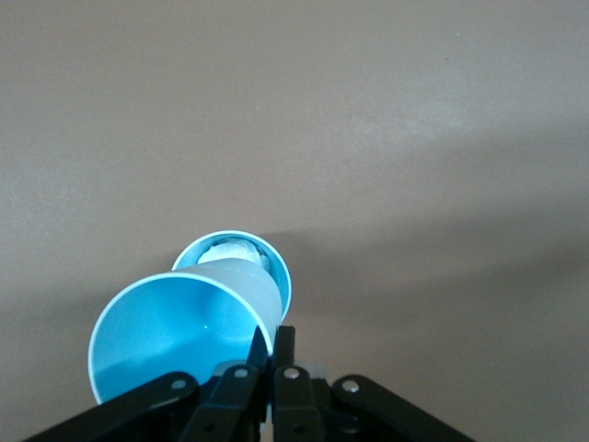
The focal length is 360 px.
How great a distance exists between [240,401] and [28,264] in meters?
0.264

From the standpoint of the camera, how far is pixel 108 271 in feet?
0.943

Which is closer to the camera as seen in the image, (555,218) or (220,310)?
(220,310)

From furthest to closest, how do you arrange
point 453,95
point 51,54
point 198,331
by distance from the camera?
1. point 453,95
2. point 51,54
3. point 198,331

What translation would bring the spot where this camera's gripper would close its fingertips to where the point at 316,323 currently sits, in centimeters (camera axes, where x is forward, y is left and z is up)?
(14.3, -2.6, -2.3)

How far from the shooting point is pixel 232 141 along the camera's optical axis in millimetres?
295

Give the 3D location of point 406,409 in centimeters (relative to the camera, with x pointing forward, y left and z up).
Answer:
(10.2, -3.1, -5.3)

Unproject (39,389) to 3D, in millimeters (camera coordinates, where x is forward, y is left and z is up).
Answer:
(285, 208, -132)

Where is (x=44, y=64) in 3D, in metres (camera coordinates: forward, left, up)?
(0.276, 0.197, 0.125)

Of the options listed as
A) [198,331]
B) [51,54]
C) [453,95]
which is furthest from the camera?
[453,95]

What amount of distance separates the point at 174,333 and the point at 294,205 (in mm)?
155

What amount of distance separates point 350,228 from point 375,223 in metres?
0.023

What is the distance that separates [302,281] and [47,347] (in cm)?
21.2

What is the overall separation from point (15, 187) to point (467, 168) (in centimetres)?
37.7

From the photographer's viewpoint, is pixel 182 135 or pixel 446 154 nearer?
pixel 182 135

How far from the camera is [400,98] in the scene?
0.310m

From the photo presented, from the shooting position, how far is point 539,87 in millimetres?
324

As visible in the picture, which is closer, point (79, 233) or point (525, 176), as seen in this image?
point (79, 233)

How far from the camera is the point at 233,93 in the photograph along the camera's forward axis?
11.56 inches

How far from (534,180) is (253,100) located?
264mm

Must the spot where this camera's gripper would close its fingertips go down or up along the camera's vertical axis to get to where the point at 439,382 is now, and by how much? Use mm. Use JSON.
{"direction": "down", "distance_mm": 81}

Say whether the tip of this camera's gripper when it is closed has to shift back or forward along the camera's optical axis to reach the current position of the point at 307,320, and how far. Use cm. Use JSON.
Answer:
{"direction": "forward", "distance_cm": 14.2}

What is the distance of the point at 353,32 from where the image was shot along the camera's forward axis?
0.303 m

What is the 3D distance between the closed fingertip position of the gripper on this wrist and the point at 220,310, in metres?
0.060

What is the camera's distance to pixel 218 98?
292mm

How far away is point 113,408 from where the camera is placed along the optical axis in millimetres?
101

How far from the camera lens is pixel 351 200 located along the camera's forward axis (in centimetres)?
30.8
